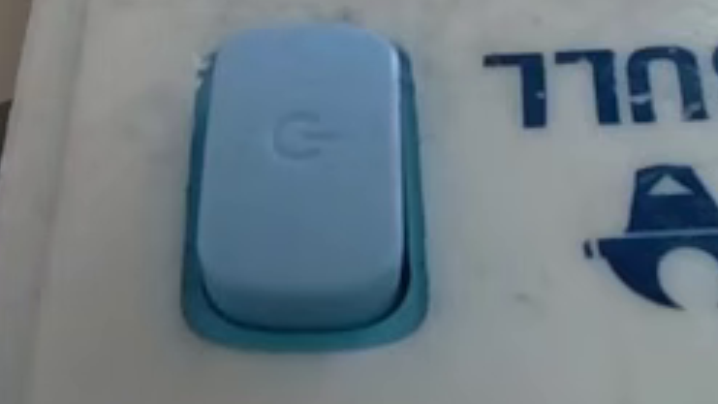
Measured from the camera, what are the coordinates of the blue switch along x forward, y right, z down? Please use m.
(0.059, -0.001, 0.011)

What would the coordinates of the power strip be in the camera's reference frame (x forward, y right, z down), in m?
(0.060, 0.009, 0.013)

